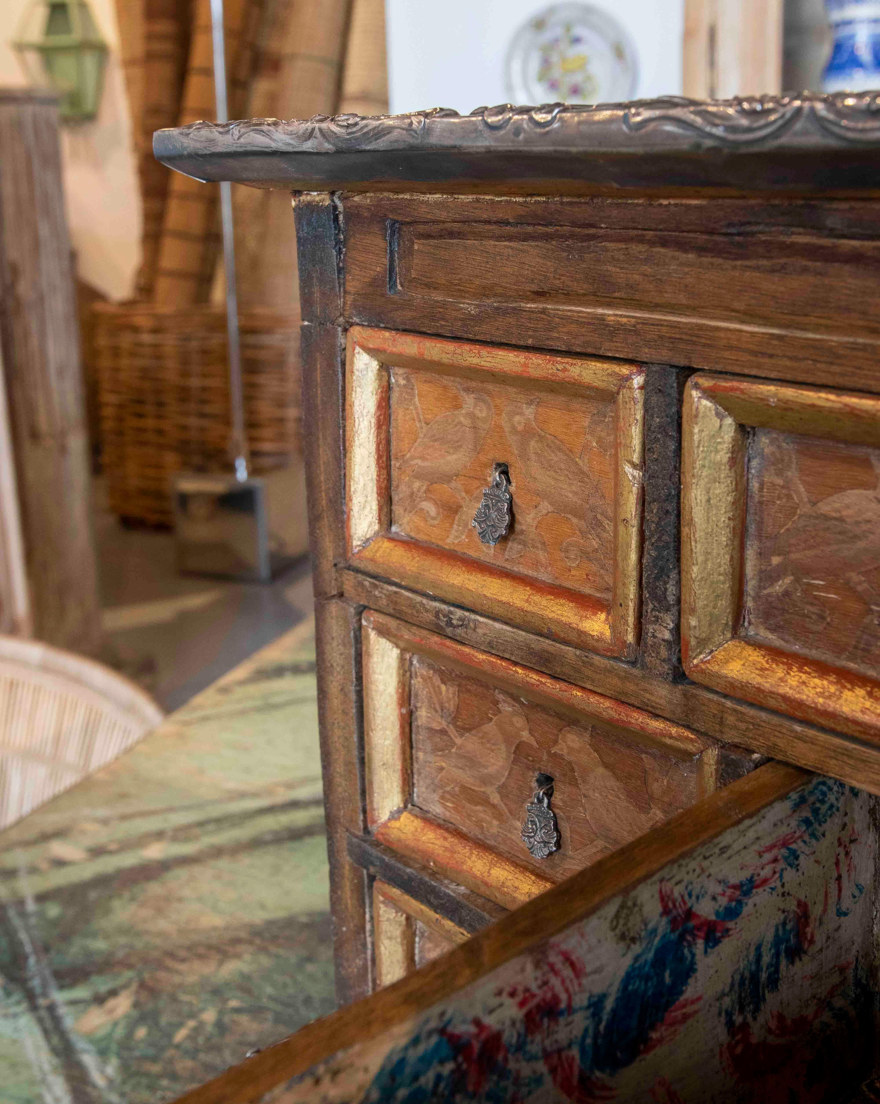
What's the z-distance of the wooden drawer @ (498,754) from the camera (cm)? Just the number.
86.9
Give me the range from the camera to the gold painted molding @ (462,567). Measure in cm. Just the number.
84.9
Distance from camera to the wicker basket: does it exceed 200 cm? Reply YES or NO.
YES.
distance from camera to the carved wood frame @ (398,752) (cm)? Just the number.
92.0
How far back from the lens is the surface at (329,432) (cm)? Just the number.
89.1
